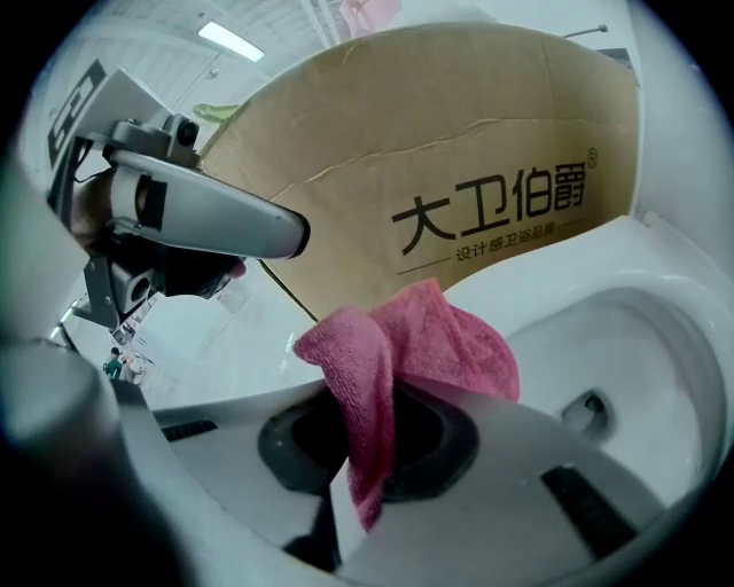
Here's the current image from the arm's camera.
Tell me if the point at [319, 163] is nearer to the camera than 8 centimeters. Return JSON.
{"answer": false}
Tell me if the point at [279, 203] is nearer to the camera than 30 centimeters. Return JSON.
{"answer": true}
Tell me if the point at [501, 149] is nearer to the camera than 33 centimeters. Return JSON.
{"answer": true}
Tell me if the point at [493, 287] is nearer to the camera than 32 centimeters. Return JSON.
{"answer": true}
Tell me if the point at [260, 315] is nearer to the camera than 300 centimeters. Return JSON.
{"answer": true}
